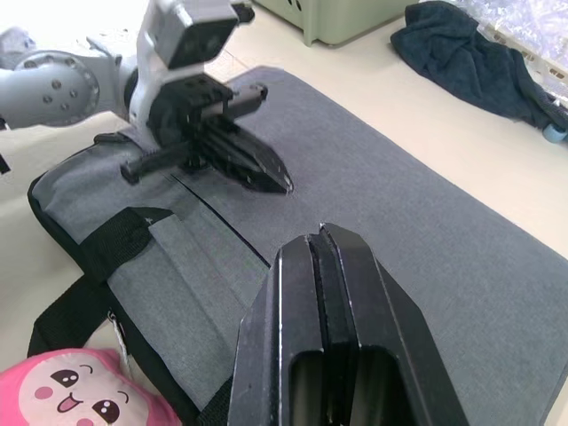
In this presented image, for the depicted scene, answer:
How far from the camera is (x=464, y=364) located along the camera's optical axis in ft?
0.73

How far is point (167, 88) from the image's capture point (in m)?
0.23

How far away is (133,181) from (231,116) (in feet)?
0.28

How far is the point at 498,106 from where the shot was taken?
464 mm

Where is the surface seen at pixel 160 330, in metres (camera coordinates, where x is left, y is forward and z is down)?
(0.075, 0.209, 0.071)

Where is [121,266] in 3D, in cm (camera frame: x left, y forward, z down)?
(10.7, 22.7, 3.5)

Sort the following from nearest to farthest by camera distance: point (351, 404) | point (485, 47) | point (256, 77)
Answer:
point (351, 404) → point (256, 77) → point (485, 47)

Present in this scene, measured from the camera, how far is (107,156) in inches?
11.50

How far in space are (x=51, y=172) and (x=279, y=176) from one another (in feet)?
0.63

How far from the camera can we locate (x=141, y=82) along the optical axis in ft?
0.76

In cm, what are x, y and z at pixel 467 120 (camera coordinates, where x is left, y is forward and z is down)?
(-23.6, 45.4, -11.9)

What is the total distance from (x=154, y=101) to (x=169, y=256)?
0.10 m

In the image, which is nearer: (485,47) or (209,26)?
(209,26)

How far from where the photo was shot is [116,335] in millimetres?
249

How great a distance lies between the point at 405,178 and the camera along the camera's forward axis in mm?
312

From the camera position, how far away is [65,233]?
0.25m

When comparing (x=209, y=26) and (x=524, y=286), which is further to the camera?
(x=524, y=286)

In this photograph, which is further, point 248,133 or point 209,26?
point 248,133

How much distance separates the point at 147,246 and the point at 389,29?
53.7 cm

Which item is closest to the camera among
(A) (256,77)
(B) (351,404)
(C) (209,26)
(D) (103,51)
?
(B) (351,404)

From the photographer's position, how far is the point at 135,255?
0.23 metres

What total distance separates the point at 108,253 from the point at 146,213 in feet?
0.12

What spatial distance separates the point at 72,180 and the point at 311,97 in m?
0.24
